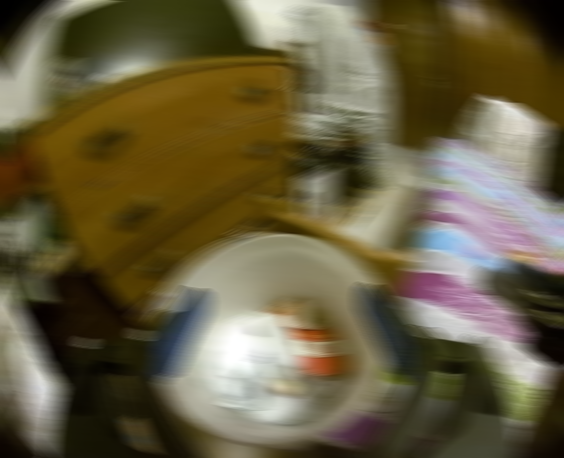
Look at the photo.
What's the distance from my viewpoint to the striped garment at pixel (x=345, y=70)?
About 965 mm.
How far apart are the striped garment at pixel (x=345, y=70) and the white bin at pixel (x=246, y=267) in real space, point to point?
About 1273 mm.
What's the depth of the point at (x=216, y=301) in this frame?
About 292 mm.
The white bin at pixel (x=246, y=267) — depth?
About 300 mm.
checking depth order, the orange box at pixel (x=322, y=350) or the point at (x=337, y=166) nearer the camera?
The orange box at pixel (x=322, y=350).
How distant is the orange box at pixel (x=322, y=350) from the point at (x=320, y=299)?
About 77 mm.
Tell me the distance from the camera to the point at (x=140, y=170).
About 391 mm.
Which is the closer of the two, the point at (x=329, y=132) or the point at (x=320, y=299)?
The point at (x=320, y=299).
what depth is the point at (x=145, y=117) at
About 348 mm.
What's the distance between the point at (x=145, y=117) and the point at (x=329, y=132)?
About 935 mm.
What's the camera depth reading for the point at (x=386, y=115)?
About 1372 mm.
